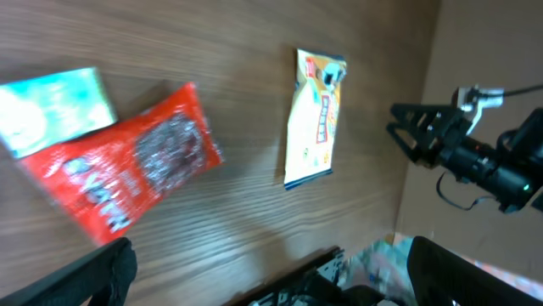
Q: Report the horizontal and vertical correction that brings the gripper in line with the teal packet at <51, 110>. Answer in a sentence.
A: Lining the jaws up with the teal packet at <51, 110> requires a translation of 17.6 cm left and 0.7 cm up.
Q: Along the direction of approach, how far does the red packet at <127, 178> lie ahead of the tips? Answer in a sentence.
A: The fingertips would draw even with the red packet at <127, 178> after a forward move of 15.3 cm.
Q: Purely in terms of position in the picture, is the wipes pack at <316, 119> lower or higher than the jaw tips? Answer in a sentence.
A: The wipes pack at <316, 119> is higher in the picture.
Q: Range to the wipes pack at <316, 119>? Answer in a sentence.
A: The camera sees the wipes pack at <316, 119> at a depth of 46.0 cm.
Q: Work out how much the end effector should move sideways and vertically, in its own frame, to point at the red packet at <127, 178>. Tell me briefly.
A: Go 13.8 cm left and 6.4 cm down.
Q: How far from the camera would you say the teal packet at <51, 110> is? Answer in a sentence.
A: Measured from the camera, the teal packet at <51, 110> is 21.7 cm away.
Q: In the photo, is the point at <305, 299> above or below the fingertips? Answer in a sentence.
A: The point at <305, 299> appears below the fingertips in the photo.
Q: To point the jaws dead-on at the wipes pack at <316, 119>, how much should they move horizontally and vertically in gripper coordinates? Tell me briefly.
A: Go 7.2 cm right and 7.9 cm down.
